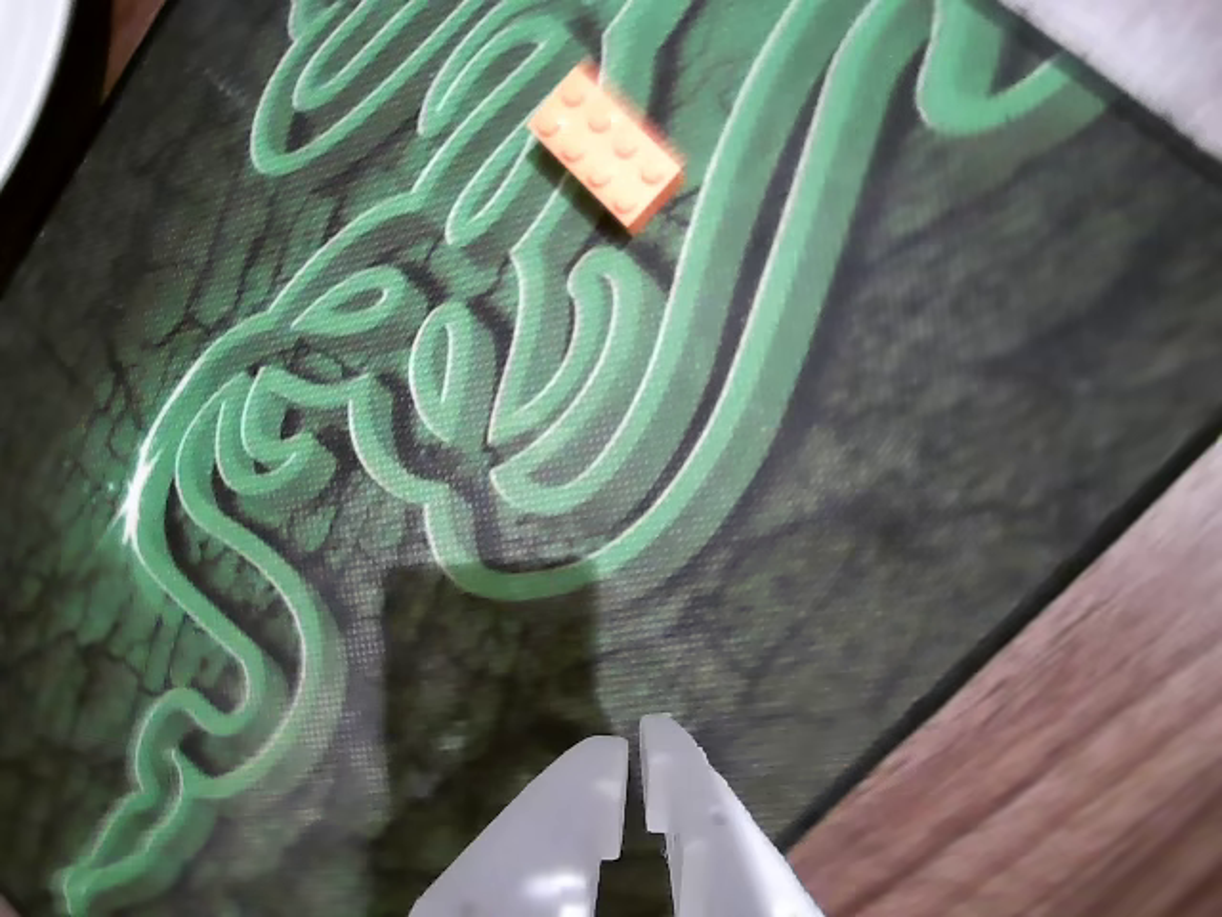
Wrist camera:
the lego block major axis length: 0.04 m
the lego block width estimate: 0.02 m
